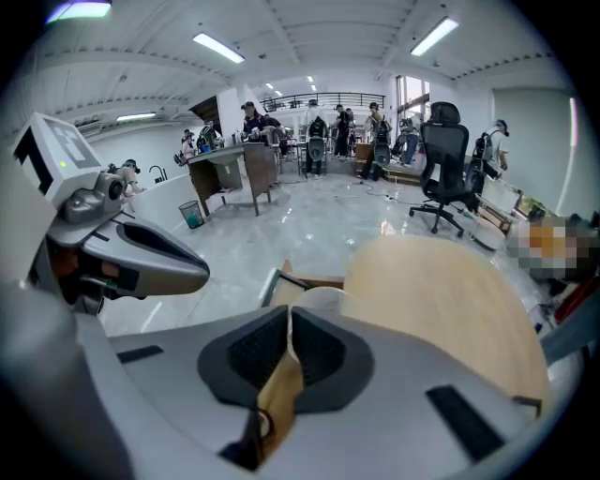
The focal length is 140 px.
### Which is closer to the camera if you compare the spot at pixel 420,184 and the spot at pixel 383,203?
The spot at pixel 383,203

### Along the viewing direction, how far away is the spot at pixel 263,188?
1.59 m

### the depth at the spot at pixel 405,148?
3.05 m

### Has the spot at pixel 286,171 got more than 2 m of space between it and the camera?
Yes

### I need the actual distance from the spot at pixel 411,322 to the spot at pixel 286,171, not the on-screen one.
3.94 m

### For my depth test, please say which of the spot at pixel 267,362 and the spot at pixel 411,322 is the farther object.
The spot at pixel 411,322

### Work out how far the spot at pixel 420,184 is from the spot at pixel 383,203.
1.94 m

